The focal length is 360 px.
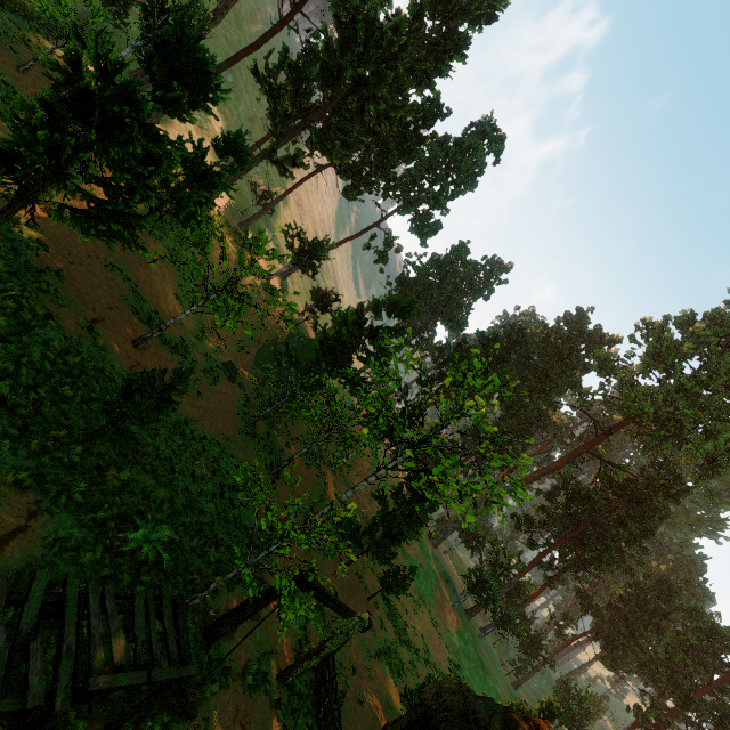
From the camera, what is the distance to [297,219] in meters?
60.4

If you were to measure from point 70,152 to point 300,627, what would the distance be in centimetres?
1759

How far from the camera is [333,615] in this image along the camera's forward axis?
18.6 m

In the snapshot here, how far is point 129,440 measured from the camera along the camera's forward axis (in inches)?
421

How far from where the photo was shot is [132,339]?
16.0 m

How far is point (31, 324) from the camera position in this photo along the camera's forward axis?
35.1 ft

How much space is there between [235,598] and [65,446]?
24.0 ft

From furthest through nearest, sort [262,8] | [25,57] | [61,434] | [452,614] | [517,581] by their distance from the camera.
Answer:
[262,8] > [517,581] > [452,614] > [25,57] > [61,434]

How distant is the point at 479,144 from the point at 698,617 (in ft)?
197

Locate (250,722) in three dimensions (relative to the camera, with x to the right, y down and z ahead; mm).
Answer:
(-3253, 10149, 10359)

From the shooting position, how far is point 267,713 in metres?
11.0

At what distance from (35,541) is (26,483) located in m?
1.28

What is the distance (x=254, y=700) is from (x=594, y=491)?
48.2 meters

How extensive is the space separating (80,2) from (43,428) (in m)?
38.8

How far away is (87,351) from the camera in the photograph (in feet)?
40.5

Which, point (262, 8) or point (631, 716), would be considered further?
point (631, 716)

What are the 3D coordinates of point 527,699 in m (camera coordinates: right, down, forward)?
(22.14, 45.60, 49.72)

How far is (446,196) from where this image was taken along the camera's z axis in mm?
41094

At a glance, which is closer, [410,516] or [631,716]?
[410,516]

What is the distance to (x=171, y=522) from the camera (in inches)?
453

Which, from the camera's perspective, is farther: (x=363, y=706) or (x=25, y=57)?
(x=25, y=57)

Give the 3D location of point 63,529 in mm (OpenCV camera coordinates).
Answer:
(-6858, 3747, 8297)

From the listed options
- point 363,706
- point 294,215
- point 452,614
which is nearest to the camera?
point 363,706
